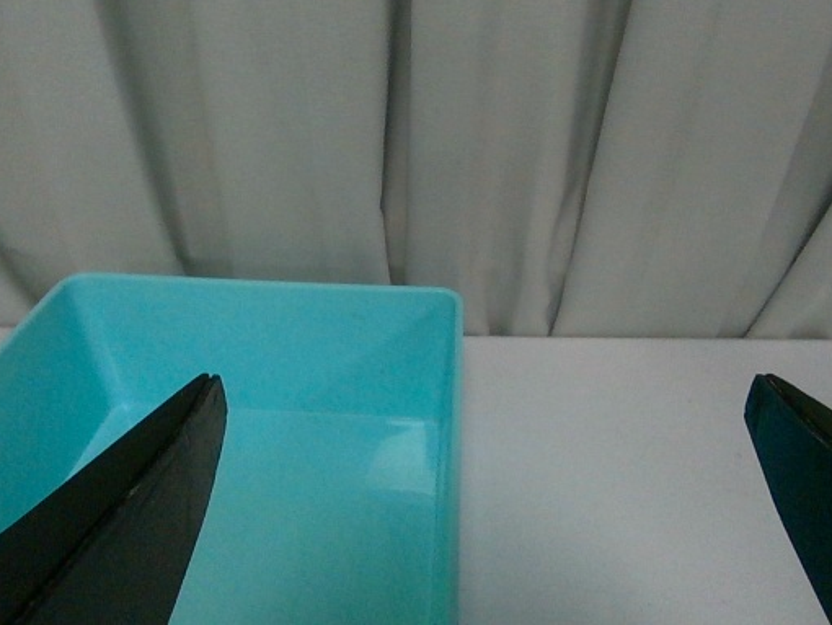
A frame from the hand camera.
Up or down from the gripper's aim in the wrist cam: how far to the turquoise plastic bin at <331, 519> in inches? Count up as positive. -10.0
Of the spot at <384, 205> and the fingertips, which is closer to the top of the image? the spot at <384, 205>
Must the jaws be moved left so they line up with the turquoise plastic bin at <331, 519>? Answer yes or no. yes
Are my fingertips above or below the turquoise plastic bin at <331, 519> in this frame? above
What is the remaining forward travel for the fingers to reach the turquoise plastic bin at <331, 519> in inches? 6.5
